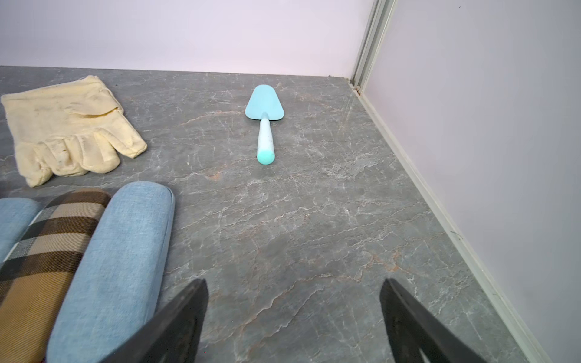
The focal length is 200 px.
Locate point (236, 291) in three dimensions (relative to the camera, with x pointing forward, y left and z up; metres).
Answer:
(0.210, 0.057, -0.110)

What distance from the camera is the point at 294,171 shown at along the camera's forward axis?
0.325 m

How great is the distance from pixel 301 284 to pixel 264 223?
0.266 feet

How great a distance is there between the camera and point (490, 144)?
10.61 inches

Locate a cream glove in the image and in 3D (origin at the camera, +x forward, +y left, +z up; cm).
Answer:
(69, 125), at (32.5, 35.5, 7.5)

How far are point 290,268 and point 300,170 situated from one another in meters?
0.145

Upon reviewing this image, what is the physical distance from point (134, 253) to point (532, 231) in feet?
1.392

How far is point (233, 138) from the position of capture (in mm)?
356

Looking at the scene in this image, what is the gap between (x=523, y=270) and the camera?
23.1cm

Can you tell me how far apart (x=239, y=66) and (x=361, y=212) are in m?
0.442

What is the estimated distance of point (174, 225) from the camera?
0.247 metres

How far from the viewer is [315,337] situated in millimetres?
192

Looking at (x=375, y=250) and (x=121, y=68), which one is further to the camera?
(x=121, y=68)

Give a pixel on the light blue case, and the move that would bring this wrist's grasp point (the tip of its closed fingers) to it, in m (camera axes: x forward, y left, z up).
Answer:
(119,267), offset (0.091, 0.158, -0.027)

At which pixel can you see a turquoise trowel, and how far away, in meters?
(265, 122), 0.367 meters

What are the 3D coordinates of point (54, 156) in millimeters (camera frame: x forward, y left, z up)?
(278, 324, 26)

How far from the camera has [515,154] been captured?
24.6 cm

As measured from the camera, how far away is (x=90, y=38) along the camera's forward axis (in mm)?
424

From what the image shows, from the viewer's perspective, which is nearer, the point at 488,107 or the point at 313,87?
the point at 488,107

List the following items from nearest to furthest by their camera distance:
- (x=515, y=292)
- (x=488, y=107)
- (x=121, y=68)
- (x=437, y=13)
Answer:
(x=515, y=292), (x=488, y=107), (x=437, y=13), (x=121, y=68)
